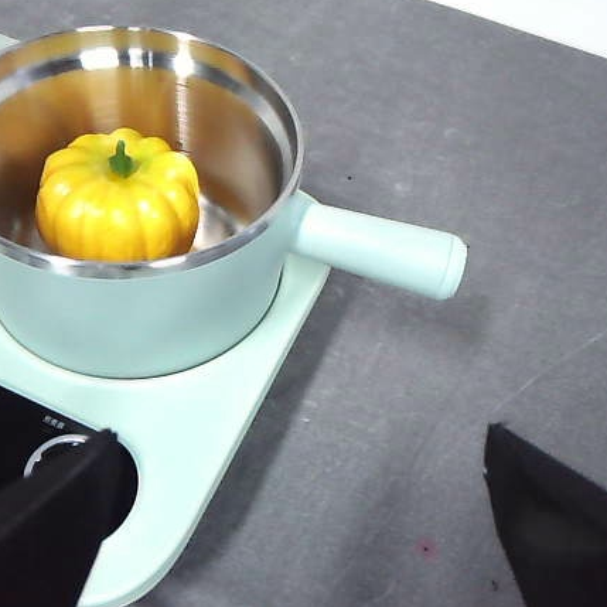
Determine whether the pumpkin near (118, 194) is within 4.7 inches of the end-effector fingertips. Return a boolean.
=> False
